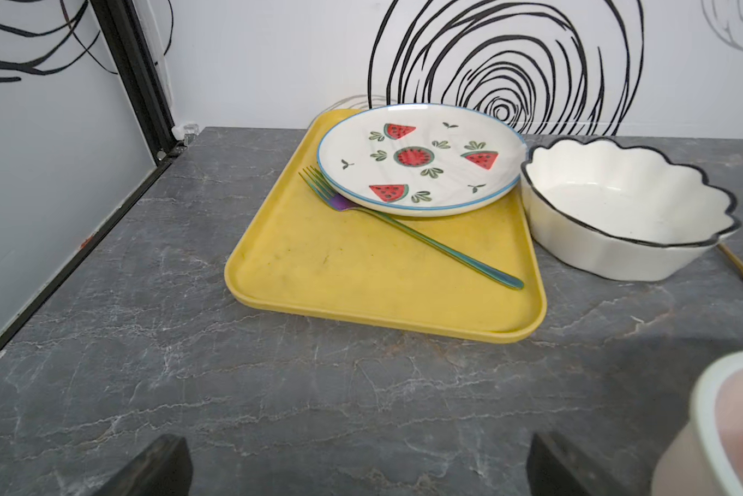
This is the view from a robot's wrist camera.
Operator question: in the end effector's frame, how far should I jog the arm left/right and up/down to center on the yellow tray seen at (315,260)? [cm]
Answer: left 3.3 and down 5.4
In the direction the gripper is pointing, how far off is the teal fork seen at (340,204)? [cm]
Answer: 25.0
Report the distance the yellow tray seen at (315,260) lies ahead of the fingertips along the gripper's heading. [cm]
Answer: 18.5
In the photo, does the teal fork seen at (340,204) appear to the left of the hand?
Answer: yep
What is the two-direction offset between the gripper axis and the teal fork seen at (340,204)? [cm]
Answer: left 1.5 and down 3.6
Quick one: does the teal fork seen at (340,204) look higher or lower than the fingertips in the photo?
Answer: higher
